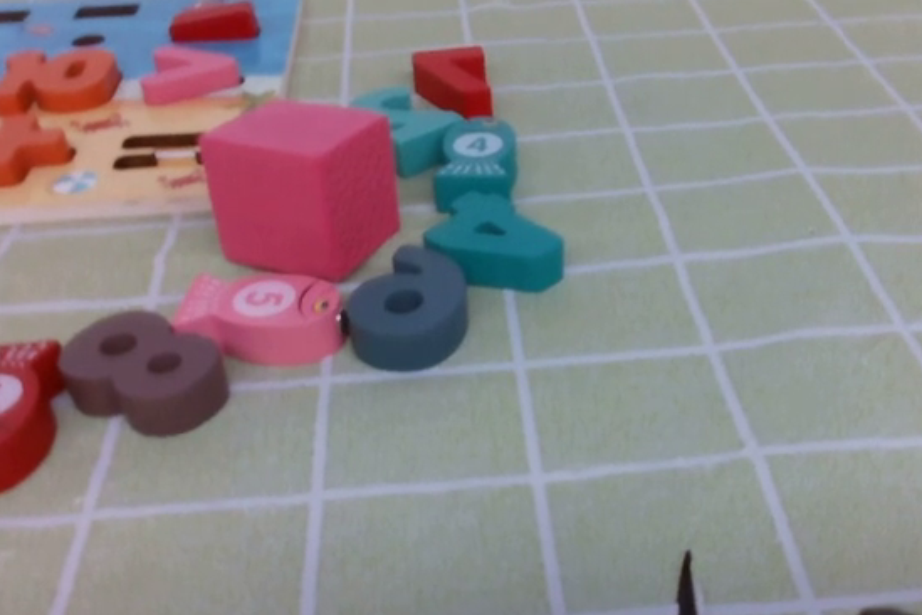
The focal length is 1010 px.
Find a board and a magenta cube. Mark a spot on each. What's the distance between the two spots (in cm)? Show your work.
Board: pixel (269, 15), depth ≈ 43.3 cm
Magenta cube: pixel (301, 187), depth ≈ 26.9 cm
Gap across the image ≈ 11.6 cm
Depth gap = 43.3 − 26.9 = 16.4 cm
Straight-line distance = √(gap across the image² + depth gap²) = √(11.6² + 16.4²) = 20.1 cm
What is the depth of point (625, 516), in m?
0.23
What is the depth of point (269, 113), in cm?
28.6
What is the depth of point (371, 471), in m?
0.24
